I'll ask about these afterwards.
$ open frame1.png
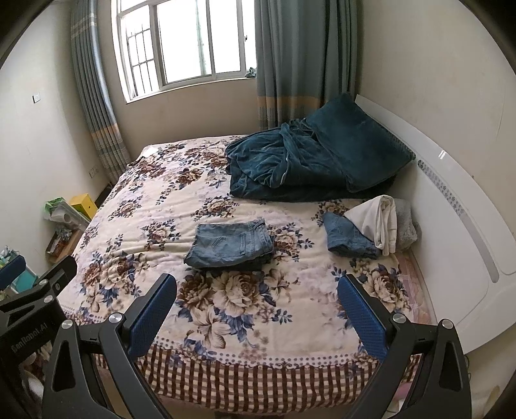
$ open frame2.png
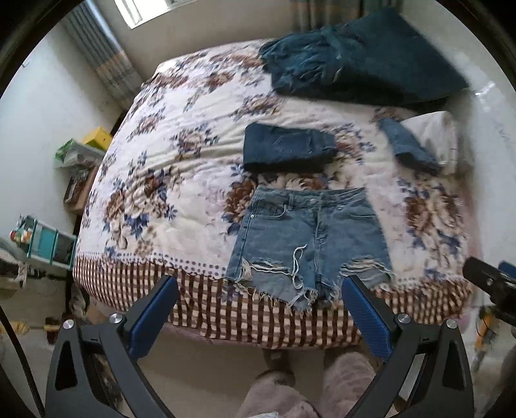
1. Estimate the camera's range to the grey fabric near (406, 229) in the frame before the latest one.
About 746 mm
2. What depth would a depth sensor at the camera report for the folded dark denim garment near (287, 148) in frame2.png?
About 753 mm
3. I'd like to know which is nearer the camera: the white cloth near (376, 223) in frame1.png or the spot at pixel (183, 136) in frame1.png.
The white cloth near (376, 223) in frame1.png
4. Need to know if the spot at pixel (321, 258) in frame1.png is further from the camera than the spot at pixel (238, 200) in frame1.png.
No
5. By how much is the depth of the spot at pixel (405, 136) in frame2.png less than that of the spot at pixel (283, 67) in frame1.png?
755 mm
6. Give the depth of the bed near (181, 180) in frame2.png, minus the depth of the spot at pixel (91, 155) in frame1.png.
-1061 mm
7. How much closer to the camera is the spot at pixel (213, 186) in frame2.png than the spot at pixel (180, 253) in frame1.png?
151 mm
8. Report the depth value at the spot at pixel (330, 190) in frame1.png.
About 1119 mm
